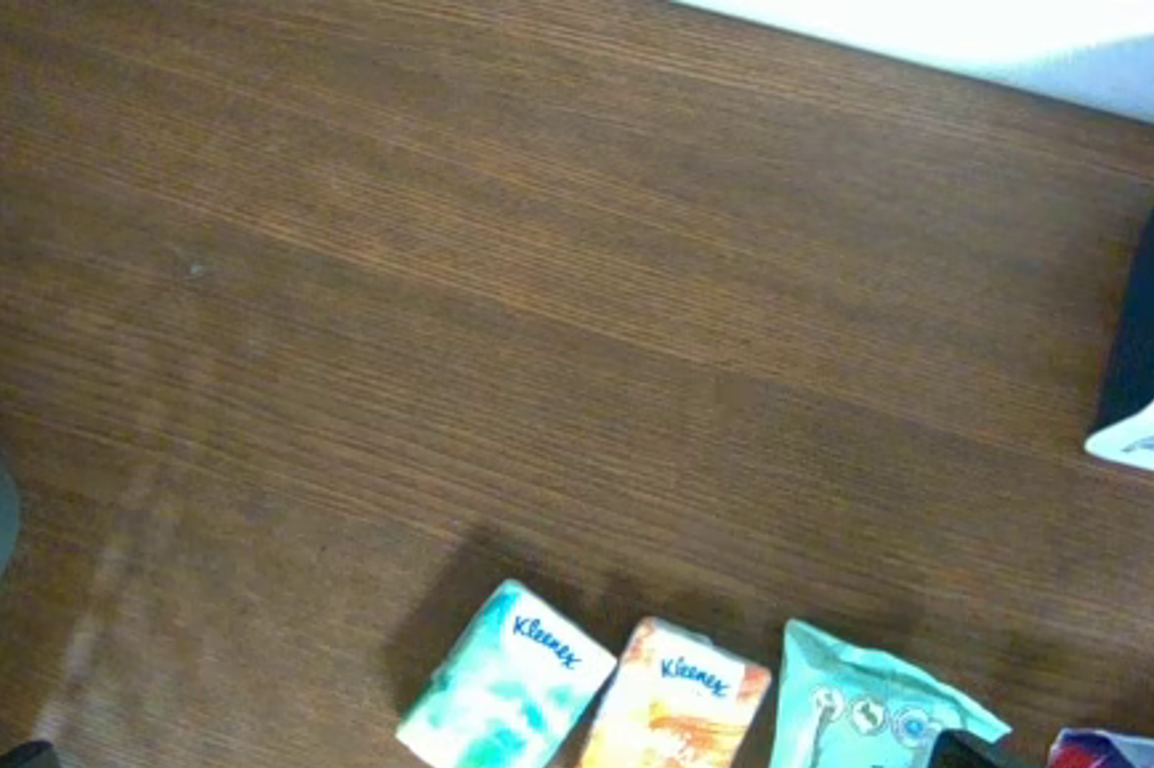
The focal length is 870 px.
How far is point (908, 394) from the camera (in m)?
0.357
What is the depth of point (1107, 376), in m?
0.350
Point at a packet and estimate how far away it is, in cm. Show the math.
Position in the image: (679, 705)
Edge pixels: (602, 707), (731, 765)
Size in the image = √((731 − 602)² + (765 − 707)²) = 141 px
Actual size ≈ 5.3 cm
Depth = focal length × actual size / size in the image = 870 × 5.3 / 141 = 32.7 cm
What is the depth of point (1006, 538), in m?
0.350
